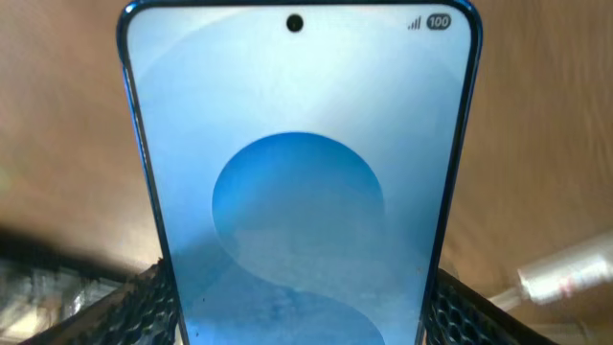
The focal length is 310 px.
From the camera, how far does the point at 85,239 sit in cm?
33.1

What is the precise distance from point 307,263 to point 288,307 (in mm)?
15

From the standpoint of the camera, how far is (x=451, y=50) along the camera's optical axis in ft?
0.206

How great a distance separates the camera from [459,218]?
386 mm

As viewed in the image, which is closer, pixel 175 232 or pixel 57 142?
pixel 175 232

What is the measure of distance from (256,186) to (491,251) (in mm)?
483

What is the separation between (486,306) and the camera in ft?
0.230

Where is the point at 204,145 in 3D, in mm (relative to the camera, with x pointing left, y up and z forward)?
(24, 7, 72)

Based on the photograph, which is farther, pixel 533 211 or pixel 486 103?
pixel 533 211

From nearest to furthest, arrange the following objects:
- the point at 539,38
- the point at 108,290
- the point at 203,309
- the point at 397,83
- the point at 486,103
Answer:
the point at 397,83
the point at 203,309
the point at 539,38
the point at 486,103
the point at 108,290

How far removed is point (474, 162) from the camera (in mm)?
323

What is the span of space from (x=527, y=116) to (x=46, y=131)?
0.417 m

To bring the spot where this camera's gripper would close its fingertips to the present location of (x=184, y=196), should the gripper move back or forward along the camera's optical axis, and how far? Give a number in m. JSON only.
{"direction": "back", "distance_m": 0.018}

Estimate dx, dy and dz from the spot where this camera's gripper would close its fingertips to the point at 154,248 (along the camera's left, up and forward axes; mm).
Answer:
(174, -53, 261)

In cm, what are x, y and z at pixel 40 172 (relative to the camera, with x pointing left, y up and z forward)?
(23.1, 0.0, 26.8)

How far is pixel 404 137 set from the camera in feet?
0.230

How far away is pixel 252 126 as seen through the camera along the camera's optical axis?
0.070 meters

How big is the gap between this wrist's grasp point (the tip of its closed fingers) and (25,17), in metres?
0.236

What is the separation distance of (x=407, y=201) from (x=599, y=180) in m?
0.437

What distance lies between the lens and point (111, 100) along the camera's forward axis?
23.2 centimetres

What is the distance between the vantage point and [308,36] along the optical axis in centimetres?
6.4

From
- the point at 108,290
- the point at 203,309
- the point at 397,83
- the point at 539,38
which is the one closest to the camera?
the point at 397,83

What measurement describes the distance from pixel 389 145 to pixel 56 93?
258 mm

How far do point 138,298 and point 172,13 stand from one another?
0.062 metres

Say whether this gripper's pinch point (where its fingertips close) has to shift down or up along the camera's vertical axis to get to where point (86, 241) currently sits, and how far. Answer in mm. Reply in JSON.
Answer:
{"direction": "down", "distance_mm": 41}

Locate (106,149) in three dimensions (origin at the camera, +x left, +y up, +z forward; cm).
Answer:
(16.9, 2.0, 26.1)
